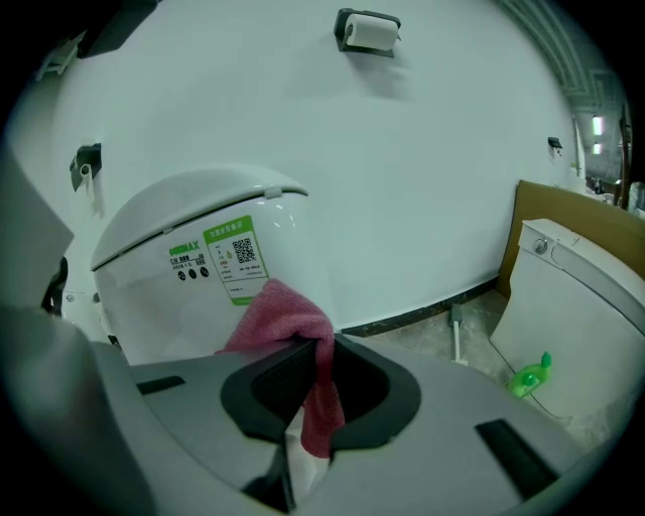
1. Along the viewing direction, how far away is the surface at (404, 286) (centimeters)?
52.3 cm
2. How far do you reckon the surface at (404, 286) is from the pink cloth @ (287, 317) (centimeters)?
53.5 cm
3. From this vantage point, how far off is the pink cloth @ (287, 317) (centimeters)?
9.9 cm
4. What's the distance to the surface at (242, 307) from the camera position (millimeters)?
123 mm
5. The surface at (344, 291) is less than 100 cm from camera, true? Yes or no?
yes
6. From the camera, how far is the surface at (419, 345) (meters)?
0.526 m
